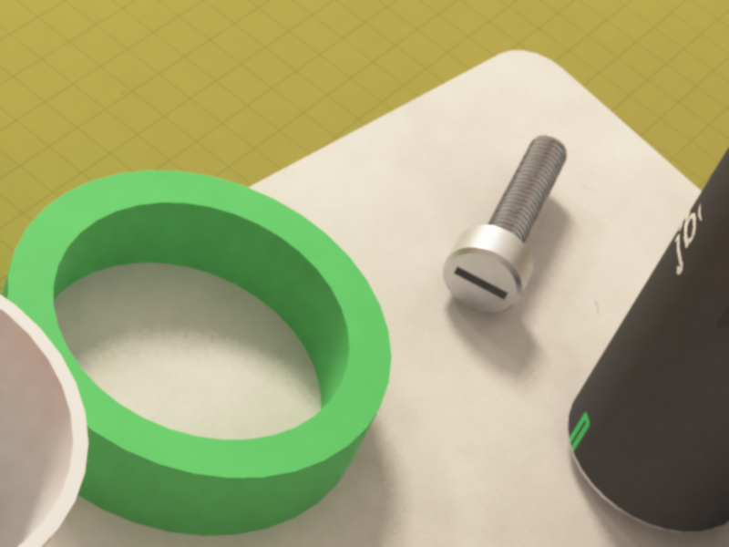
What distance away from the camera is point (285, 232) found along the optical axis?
61.6cm

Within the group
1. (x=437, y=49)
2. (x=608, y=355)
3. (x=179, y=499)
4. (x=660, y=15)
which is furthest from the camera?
(x=660, y=15)

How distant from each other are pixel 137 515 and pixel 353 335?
2.92 inches

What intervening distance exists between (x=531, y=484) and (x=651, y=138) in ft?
0.501

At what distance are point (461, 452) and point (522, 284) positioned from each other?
0.174 ft

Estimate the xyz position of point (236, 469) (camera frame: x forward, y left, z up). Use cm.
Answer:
(55.9, 3.0, -4.6)

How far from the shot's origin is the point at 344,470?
596mm

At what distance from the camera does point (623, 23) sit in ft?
2.499

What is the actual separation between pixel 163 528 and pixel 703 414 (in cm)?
13.5

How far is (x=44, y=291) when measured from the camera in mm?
577

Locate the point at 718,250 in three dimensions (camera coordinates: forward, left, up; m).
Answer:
(0.560, -0.084, 0.005)

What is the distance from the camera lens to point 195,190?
0.616 m

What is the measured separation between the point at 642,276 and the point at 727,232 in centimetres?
12.9

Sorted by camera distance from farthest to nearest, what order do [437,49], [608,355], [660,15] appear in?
1. [660,15]
2. [437,49]
3. [608,355]

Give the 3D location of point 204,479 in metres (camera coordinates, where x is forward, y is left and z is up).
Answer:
(0.556, 0.038, -0.048)

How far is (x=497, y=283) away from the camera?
25.31 inches

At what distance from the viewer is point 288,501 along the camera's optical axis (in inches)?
22.68

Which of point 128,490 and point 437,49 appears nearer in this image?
point 128,490

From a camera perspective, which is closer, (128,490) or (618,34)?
(128,490)

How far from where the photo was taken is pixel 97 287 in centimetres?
61.6

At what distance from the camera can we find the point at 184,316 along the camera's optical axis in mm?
619
